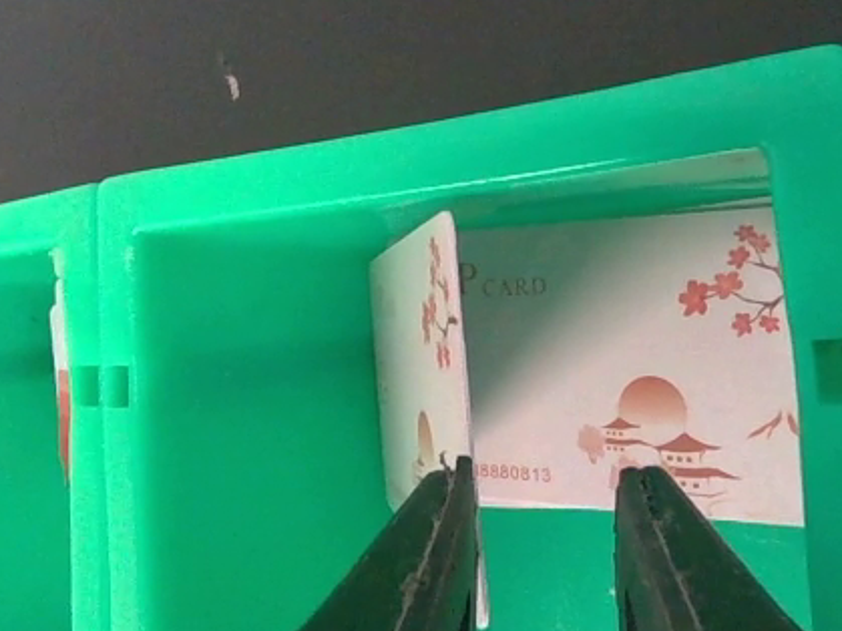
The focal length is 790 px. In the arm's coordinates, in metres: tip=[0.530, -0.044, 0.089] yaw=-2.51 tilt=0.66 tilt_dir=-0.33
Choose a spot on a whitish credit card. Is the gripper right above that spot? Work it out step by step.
Whitish credit card: pixel (421, 352)
Spot straight below the gripper: (657, 436)
Offset right in the picture: about -0.039 m
Offset up in the picture: about 0.015 m
Picture right, in the arm's axes = (cos(yaw), sin(yaw)) = (cos(-2.51), sin(-2.51)) = (-0.807, -0.590)
Picture up, in the arm's axes = (-sin(yaw), cos(yaw)) = (0.590, -0.807)
Move = offset right * picture right + offset up * picture up = -0.039 * (-0.807, -0.590) + 0.015 * (0.590, -0.807) = (0.040, 0.011) m
Goal = tip + move = (0.530, -0.044) + (0.040, 0.011) = (0.570, -0.033) m
Length of the move = sqrt(0.040^2 + 0.011^2) = 0.041 m
Lined up (within 0.02 m)? 0.041 >= 0.02, so no
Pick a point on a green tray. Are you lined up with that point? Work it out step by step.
Green tray: pixel (471, 161)
Spot straight below the gripper: (657, 436)
Offset right in the picture: about -0.010 m
Offset up in the picture: about 0.043 m
Picture right, in the arm's axes = (cos(yaw), sin(yaw)) = (cos(-2.51), sin(-2.51)) = (-0.807, -0.590)
Picture up, in the arm's axes = (-sin(yaw), cos(yaw)) = (0.590, -0.807)
Move = offset right * picture right + offset up * picture up = -0.010 * (-0.807, -0.590) + 0.043 * (0.590, -0.807) = (0.033, -0.029) m
Goal = tip + move = (0.530, -0.044) + (0.033, -0.029) = (0.563, -0.073) m
Length of the move = sqrt(0.033^2 + (-0.029)^2) = 0.044 m
Lined up (within 0.02 m)? 0.044 >= 0.02, so no
